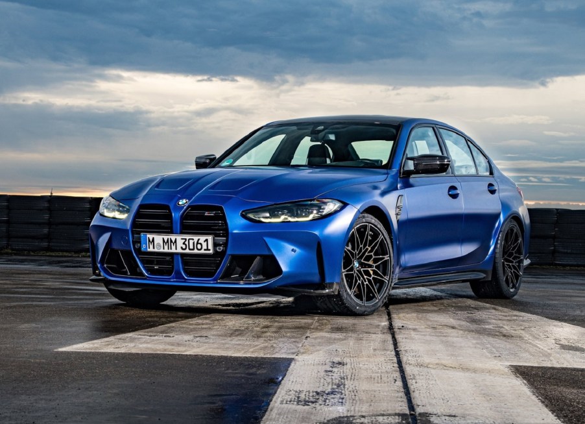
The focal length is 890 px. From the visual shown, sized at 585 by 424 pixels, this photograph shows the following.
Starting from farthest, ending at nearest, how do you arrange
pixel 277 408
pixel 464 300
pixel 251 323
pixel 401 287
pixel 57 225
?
pixel 57 225
pixel 464 300
pixel 401 287
pixel 251 323
pixel 277 408

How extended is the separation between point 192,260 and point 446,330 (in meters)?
1.86

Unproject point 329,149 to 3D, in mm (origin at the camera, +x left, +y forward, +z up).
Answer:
(-324, 7887, 557)

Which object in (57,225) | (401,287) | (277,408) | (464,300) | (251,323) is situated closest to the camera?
(277,408)

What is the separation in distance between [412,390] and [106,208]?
375 centimetres

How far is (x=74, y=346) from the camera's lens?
16.3ft

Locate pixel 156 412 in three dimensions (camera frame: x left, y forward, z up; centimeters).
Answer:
(52, 344, -77)

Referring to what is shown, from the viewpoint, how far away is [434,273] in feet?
25.5

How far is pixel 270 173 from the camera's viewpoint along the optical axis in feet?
22.4

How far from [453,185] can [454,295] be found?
1.63 meters

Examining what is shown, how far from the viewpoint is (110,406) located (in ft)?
11.5

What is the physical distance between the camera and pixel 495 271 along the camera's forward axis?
28.9 ft

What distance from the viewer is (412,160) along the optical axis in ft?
25.3

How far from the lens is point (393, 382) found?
410cm

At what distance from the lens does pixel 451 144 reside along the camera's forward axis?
877 centimetres

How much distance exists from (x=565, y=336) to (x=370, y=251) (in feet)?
5.24

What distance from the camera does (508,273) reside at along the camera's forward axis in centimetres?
909

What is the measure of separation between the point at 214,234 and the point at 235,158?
2.01 metres

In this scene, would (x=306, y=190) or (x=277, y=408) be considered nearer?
(x=277, y=408)

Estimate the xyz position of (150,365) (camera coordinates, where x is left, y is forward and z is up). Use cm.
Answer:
(70, 440, -76)

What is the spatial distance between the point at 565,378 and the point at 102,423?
91.2 inches

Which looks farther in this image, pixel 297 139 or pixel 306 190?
pixel 297 139

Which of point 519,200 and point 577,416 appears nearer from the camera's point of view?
point 577,416
